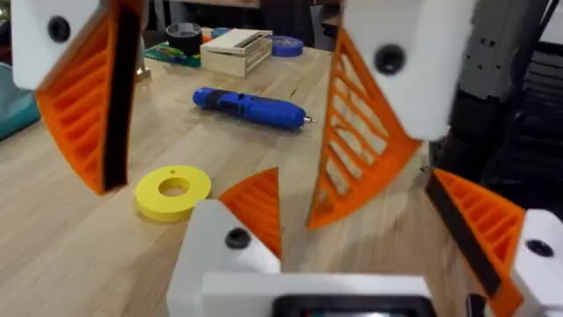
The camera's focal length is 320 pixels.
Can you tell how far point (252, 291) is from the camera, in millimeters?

84

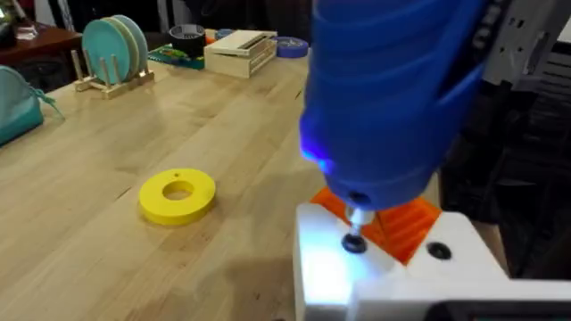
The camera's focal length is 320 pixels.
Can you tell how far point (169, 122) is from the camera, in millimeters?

556

